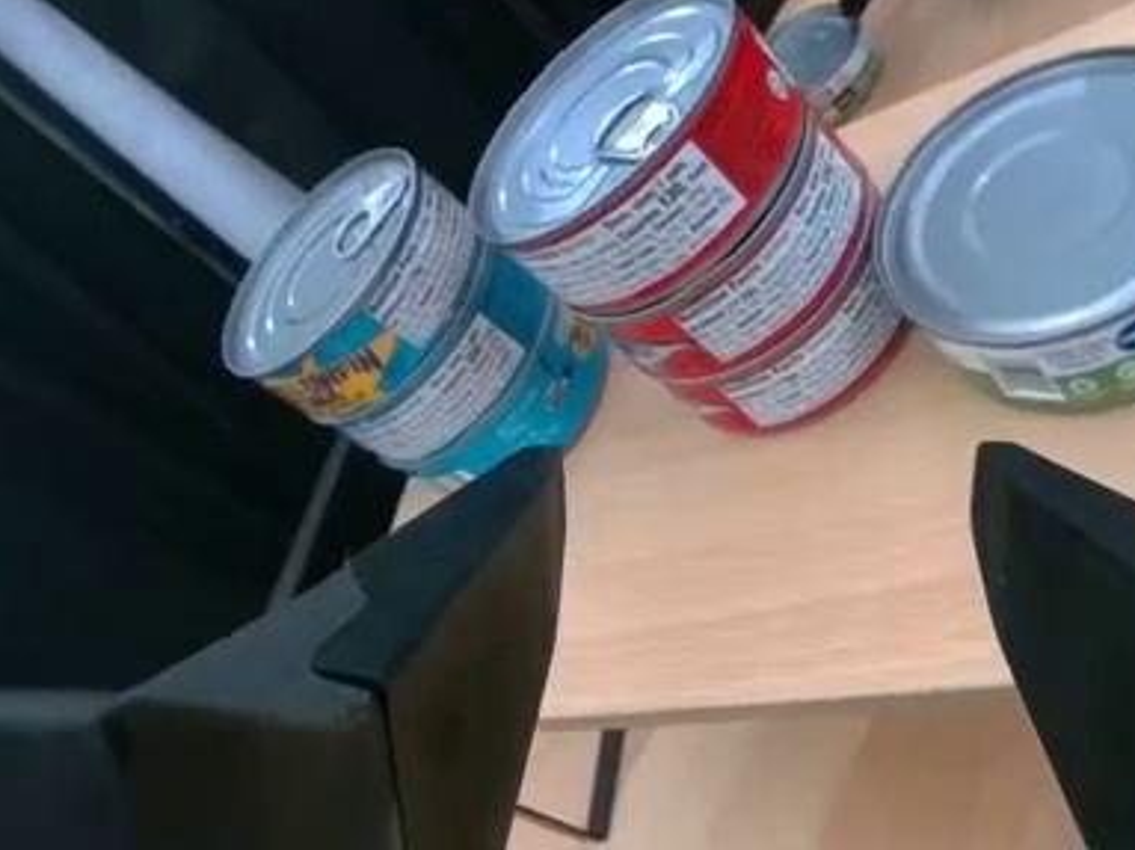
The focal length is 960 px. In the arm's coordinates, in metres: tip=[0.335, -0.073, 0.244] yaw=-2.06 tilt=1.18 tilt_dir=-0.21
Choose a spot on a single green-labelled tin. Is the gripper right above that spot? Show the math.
Single green-labelled tin: pixel (1080, 229)
Going straight down, the gripper lands at: (1064, 776)
Gap right in the picture ≈ 0.041 m
Gap up in the picture ≈ 0.098 m
Picture right, in the arm's axes = (cos(yaw), sin(yaw)) = (cos(-2.06), sin(-2.06)) = (-0.470, -0.883)
Picture up, in the arm's axes = (-sin(yaw), cos(yaw)) = (0.883, -0.470)
Move = gap right × picture right + gap up × picture up = 0.041 × (-0.470, -0.883) + 0.098 × (0.883, -0.470) = (0.067, -0.082) m
Target = tip + move = (0.335, -0.073) + (0.067, -0.082) = (0.402, -0.155) m
Length of the move = √(0.067² + (-0.082)²) = 0.106 m
Lined up (within 0.02 m)? 0.106 ≥ 0.02, so no
